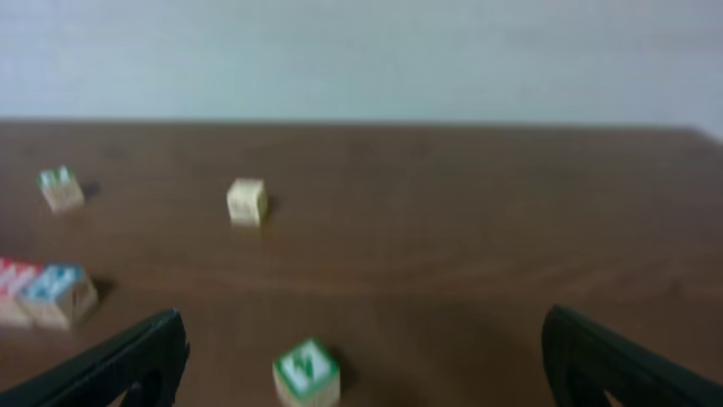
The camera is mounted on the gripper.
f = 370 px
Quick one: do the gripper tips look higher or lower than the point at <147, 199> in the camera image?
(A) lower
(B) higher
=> (A) lower
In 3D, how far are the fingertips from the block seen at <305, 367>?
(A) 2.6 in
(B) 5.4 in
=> (B) 5.4 in
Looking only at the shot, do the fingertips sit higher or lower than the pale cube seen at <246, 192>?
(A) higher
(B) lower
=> (B) lower
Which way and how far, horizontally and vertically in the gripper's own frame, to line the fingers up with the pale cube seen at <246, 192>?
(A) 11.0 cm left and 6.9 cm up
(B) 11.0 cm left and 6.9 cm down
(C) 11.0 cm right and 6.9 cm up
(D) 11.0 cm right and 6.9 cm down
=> (B) 11.0 cm left and 6.9 cm down
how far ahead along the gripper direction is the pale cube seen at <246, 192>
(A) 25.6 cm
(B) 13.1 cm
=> (A) 25.6 cm
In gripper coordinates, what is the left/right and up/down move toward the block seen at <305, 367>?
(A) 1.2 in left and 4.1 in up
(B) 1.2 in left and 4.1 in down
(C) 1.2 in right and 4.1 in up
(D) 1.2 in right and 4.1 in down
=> (B) 1.2 in left and 4.1 in down
